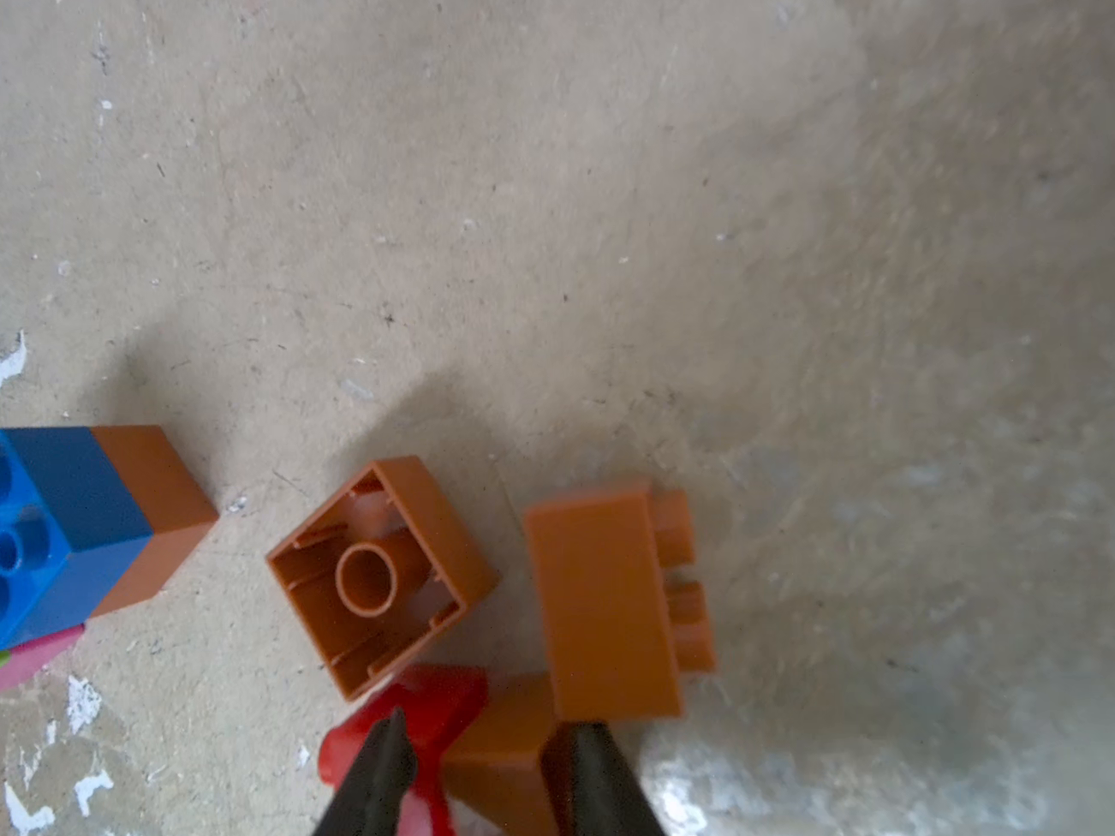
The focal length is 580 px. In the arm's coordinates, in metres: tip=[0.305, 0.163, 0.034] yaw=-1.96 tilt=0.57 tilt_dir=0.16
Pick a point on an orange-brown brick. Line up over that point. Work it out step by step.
Orange-brown brick: at (502, 757)
Where the gripper would land: (488, 751)
Error right in the picture ≈ 0.003 m
Error up in the picture ≈ 0.000 m
Picture right, in the arm's axes = (cos(yaw), sin(yaw)) = (cos(-1.96), sin(-1.96)) = (-0.379, -0.925)
Picture up, in the arm's axes = (-sin(yaw), cos(yaw)) = (0.925, -0.379)
Move = error right · picture right + error up · picture up = 0.003 · (-0.379, -0.925) + 0.000 · (0.925, -0.379) = (-0.001, -0.003) m
Goal = tip + move = (0.305, 0.163) + (-0.001, -0.003) = (0.304, 0.160) m
Length of the move = √((-0.001)² + (-0.003)²) = 0.003 m
Lined up before moving (within 0.02 m)? 0.003 < 0.02, so yes
